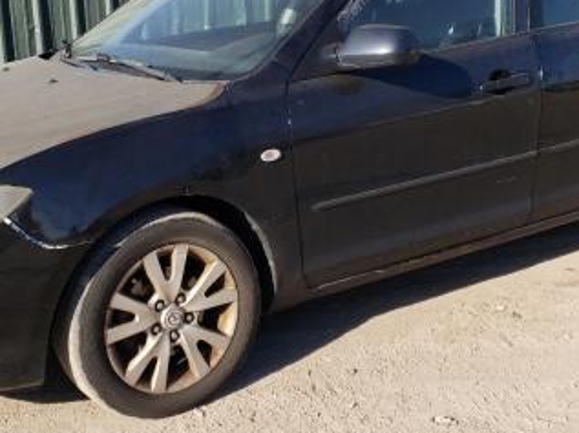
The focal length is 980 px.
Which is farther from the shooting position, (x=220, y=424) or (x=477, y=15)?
(x=477, y=15)

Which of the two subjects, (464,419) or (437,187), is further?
(437,187)

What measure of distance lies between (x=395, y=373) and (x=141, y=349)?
3.21 ft

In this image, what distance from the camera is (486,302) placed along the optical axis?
434cm

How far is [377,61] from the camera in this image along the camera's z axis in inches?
140

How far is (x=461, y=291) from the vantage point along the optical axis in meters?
4.47

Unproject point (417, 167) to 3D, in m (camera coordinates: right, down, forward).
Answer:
(0.50, -0.20, 3.88)

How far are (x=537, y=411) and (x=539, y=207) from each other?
1235 mm

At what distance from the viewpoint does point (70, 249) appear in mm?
3060

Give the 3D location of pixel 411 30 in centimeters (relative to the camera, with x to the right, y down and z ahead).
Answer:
(49, -75, 392)

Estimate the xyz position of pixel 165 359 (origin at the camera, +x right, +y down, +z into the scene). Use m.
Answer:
(-0.42, 0.48, 3.32)

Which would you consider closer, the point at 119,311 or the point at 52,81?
the point at 119,311

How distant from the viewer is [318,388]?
358 centimetres

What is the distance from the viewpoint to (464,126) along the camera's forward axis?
3978 mm

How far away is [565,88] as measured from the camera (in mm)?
4293

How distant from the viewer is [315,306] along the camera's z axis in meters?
4.36

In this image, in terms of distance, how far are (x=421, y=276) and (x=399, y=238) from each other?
0.82m

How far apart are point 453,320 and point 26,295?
1878 mm

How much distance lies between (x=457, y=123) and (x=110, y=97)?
1.40m

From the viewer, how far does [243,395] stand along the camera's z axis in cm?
355

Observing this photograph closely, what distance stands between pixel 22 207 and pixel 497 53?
2128 millimetres
